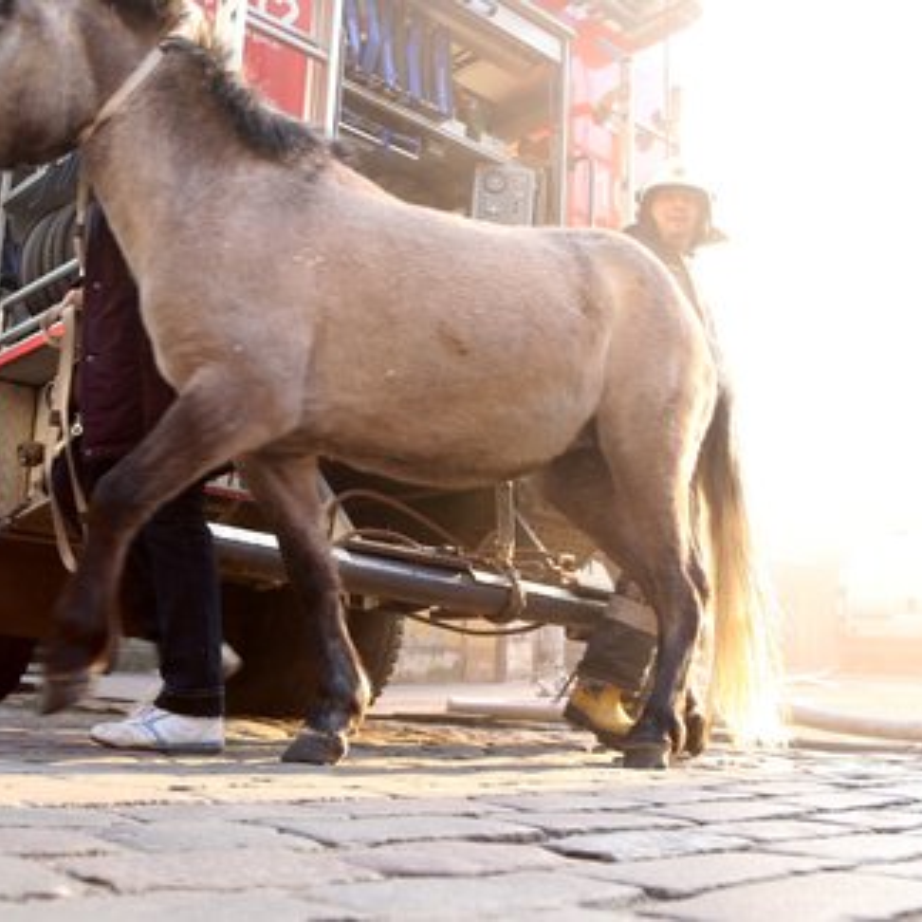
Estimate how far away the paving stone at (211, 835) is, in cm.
182.0
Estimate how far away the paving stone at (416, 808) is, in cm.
232.9
